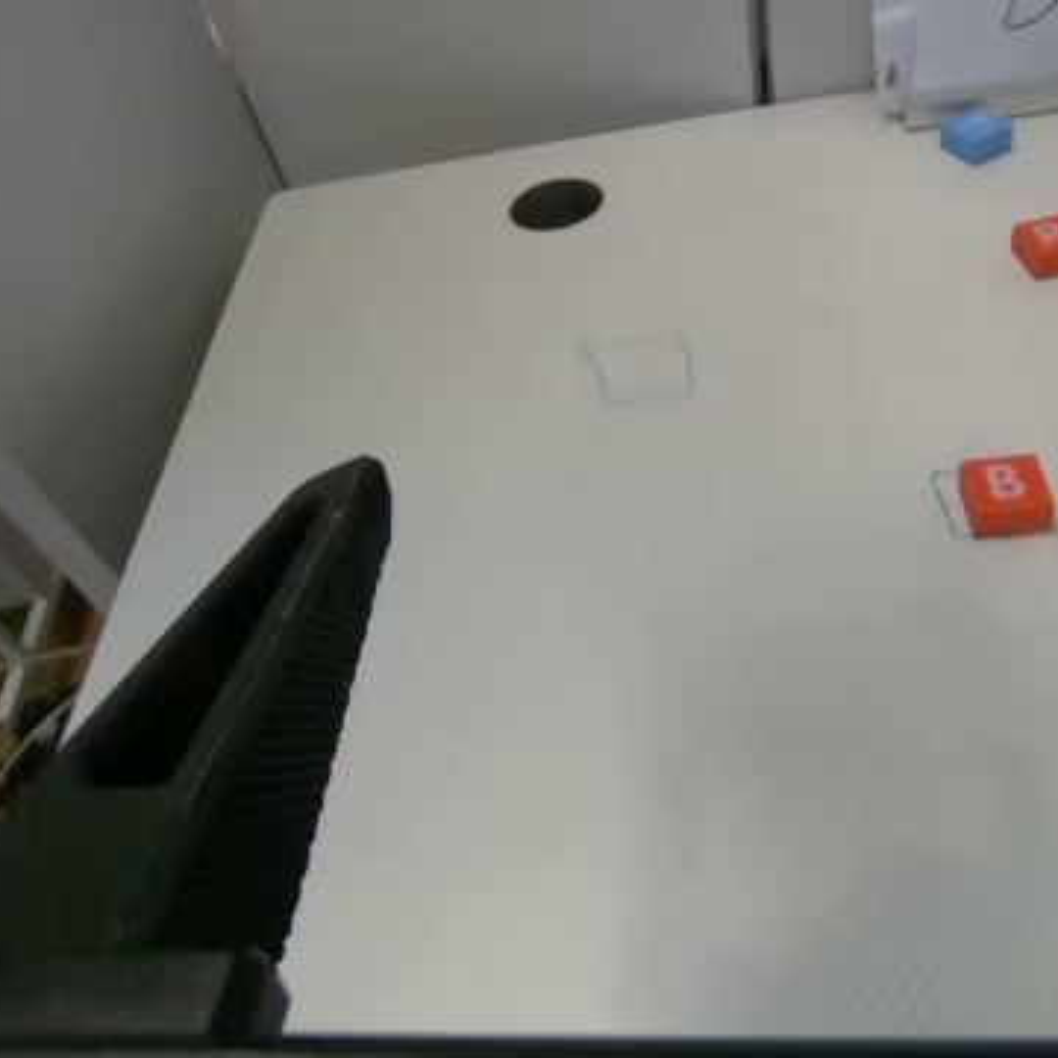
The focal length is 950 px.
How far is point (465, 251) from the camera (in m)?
0.56
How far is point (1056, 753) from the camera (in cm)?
30.9
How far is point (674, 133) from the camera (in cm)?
62.3
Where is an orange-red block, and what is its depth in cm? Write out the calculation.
Position in the image: (997, 483)
Edges: (963, 500), (1051, 492)
Size in pixels = √((1051 − 963)² + (500 − 492)²) = 88 px
True size ≈ 3.4 cm
Depth = focal length × true size / size in pixels = 950 × 3.4 / 88 = 36.7 cm
